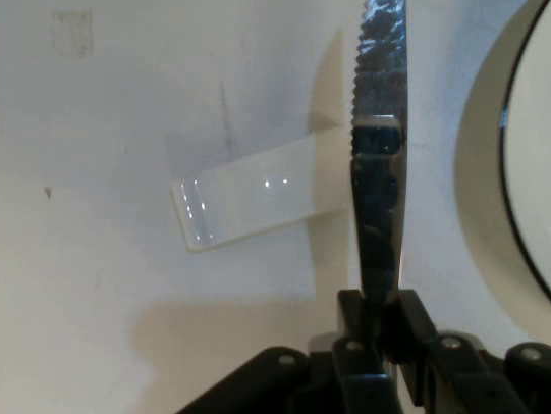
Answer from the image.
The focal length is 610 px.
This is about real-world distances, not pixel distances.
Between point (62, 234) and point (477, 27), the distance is 19.4 centimetres.
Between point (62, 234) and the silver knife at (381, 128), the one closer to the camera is the silver knife at (381, 128).
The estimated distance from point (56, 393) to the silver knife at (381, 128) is 19.7 centimetres.
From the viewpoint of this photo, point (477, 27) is 24.8 centimetres away.
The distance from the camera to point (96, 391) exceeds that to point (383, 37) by 10.7 centimetres.
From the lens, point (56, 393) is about 27.4 centimetres away.
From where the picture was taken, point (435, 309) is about 25.0 centimetres away.
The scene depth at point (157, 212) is 26.7 centimetres.
